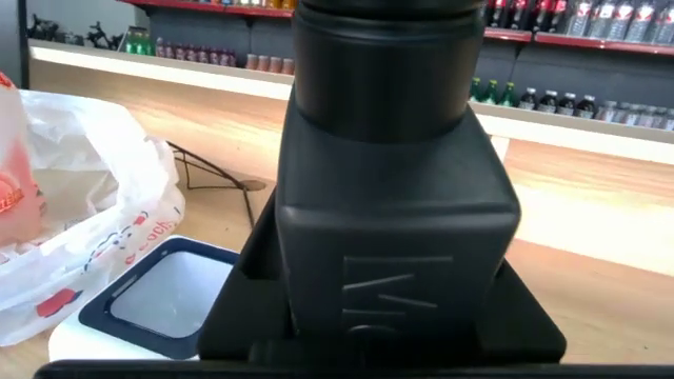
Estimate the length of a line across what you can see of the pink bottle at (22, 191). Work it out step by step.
Physical size ~ 14.2 cm
Endpoints: (22, 103), (22, 241)
Apparent size = 241 - 103 = 138 px
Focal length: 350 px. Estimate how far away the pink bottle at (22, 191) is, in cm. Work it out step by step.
Depth = focal length * physical size / apparent size = 350 * 14.2 / 138 = 36.0 cm
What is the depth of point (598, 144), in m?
0.32
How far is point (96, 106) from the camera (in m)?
0.38
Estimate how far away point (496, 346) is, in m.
0.07
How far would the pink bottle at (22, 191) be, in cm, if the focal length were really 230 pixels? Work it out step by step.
Depth = focal length * physical size / apparent size = 230 * 14.2 / 138 = 23.7 cm
